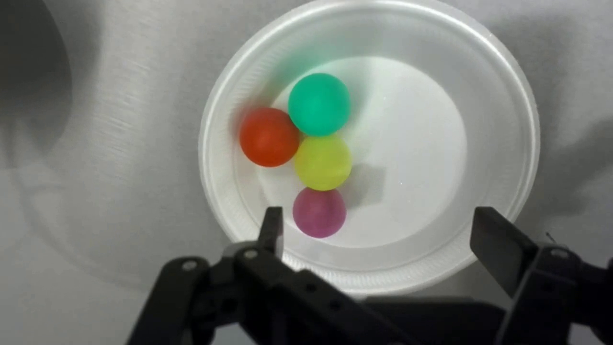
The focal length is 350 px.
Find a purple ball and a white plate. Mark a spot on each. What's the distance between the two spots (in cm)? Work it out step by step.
Purple ball: pixel (320, 211), depth ≈ 24.2 cm
White plate: pixel (439, 133), depth ≈ 24.3 cm
Gap in the image plane ≈ 9.8 cm
Depth gap = 24.3 − 24.2 = 0.1 cm
Straight-line distance = √(gap in the image plane² + depth gap²) = √(9.8² + 0.1²) = 9.8 cm
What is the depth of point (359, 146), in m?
0.252
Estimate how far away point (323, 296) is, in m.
0.089
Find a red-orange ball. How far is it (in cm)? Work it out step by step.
Position in the image: (269, 135)
Edges: (239, 137), (299, 137)
Size in pixels = 299 − 239 = 60 px
Physical size ≈ 3.8 cm
Depth = focal length × physical size / size in pixels = 350 × 3.8 / 60 = 22.2 cm
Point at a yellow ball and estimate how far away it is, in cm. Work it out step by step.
Position in the image: (322, 159)
Edges: (294, 166), (351, 160)
Size in pixels = √((351 − 294)² + (166 − 160)²) = 57 px
Physical size ≈ 3.7 cm
Depth = focal length × physical size / size in pixels = 350 × 3.7 / 57 = 22.7 cm
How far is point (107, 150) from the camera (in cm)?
26.6
